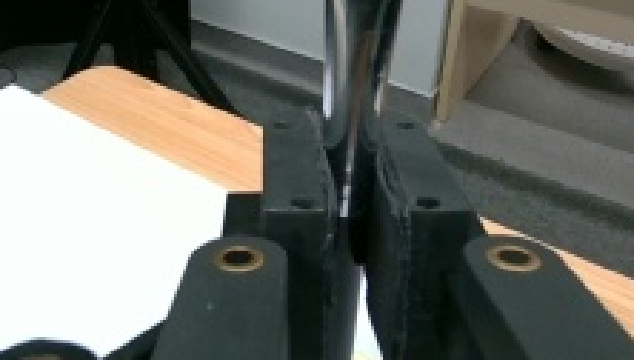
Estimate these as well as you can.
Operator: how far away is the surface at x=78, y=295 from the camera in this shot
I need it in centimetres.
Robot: Approx. 35.7 centimetres
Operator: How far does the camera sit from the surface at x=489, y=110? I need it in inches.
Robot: Approx. 64.4 inches
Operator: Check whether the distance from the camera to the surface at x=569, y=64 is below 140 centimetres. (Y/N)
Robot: N
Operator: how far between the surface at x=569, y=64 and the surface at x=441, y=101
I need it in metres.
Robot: Approx. 0.546 metres
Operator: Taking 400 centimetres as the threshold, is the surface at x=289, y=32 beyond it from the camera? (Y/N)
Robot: N
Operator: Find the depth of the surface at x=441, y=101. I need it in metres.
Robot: Approx. 1.531 metres
